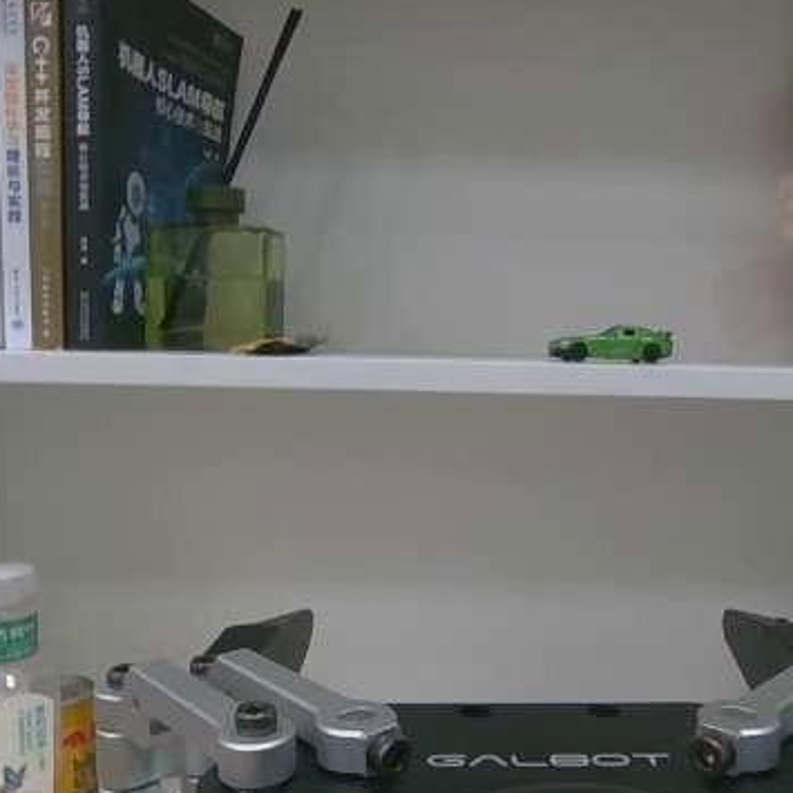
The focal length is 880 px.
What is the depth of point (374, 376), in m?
0.515
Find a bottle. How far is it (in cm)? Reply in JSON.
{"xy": [7, 738], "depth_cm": 54.9}
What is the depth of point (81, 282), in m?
0.558
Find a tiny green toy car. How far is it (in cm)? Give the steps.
Location: (610, 342)
Opposite edges: (550, 344), (675, 344)
Span in the image = 675 - 550 = 125 px
True span ≈ 8.3 cm
Distance = focal length · true span / span in the image = 880 · 8.3 / 125 = 58.4 cm
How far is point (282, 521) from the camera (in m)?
0.766
